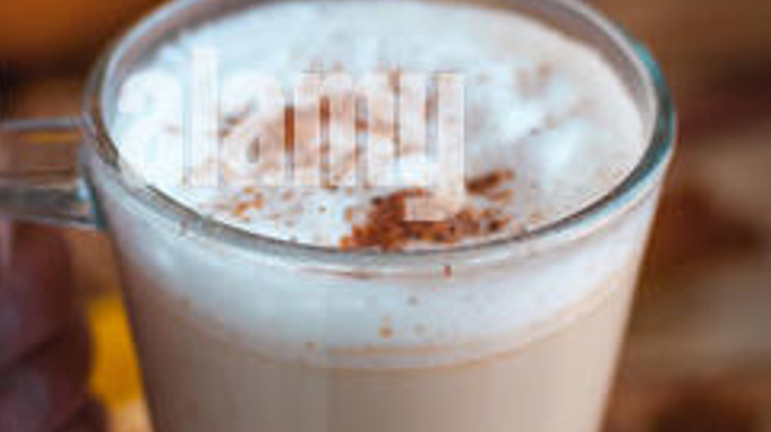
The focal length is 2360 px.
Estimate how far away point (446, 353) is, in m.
0.33
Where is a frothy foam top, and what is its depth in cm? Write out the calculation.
Pixel: (375, 40)
Edge pixels: (113, 116), (638, 123)
Size in the image = sqrt((638 - 113)^2 + (123 - 116)^2) = 525 px
True size ≈ 7.9 cm
Depth = focal length * true size / size in the image = 2360 * 7.9 / 525 = 35.5 cm
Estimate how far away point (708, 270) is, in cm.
48.9
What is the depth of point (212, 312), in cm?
33.3
